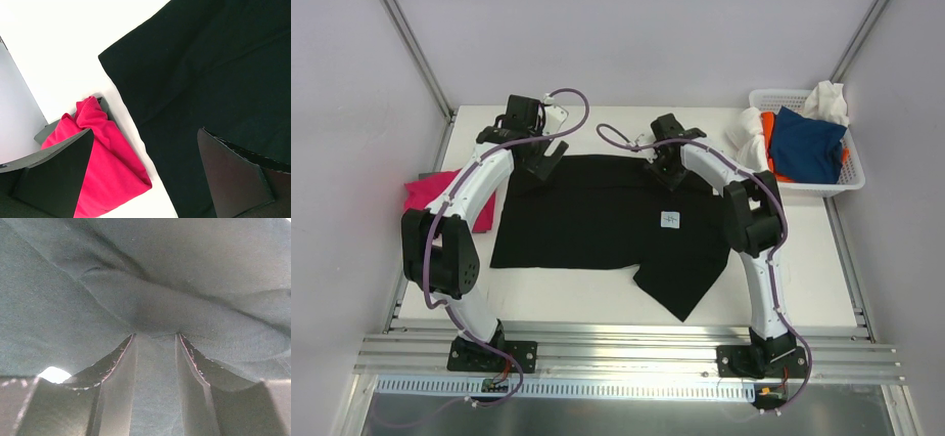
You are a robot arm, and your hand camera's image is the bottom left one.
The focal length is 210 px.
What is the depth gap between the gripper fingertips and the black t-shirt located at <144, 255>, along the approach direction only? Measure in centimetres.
2.6 centimetres.
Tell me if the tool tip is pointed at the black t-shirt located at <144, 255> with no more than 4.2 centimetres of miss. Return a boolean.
False
